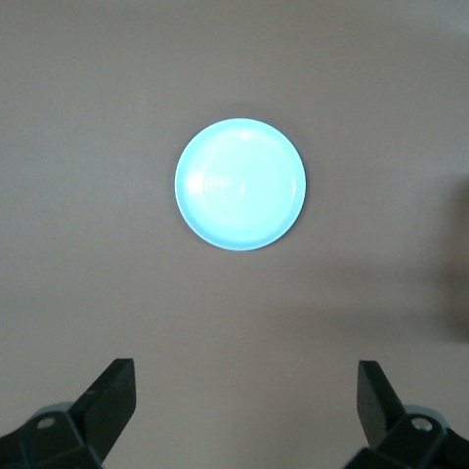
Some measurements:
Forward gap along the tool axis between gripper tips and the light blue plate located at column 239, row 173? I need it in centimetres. Roughly 39.2 centimetres.
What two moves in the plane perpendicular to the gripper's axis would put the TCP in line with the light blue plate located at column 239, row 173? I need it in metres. 0.034 metres to the left and 0.122 metres up.
